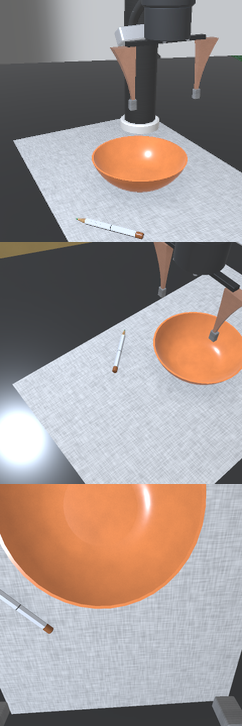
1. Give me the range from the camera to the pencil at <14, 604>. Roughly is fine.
25 centimeters
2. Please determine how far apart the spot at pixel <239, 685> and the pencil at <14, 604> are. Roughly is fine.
33 centimeters
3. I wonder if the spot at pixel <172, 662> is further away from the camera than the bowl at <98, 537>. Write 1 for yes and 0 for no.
1
